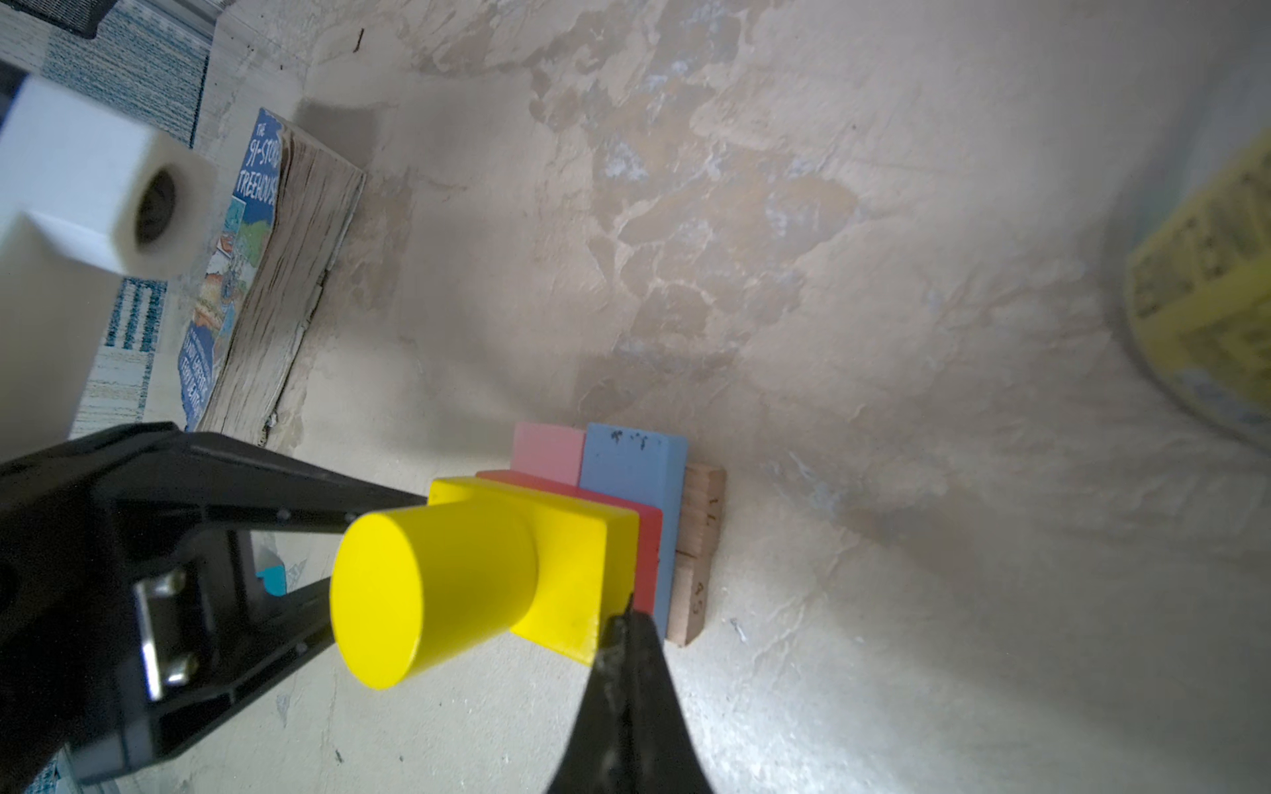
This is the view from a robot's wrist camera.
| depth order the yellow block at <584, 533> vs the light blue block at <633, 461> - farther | The light blue block. |
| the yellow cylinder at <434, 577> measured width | 0.029 m. |
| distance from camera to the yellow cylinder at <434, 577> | 0.082 m. |
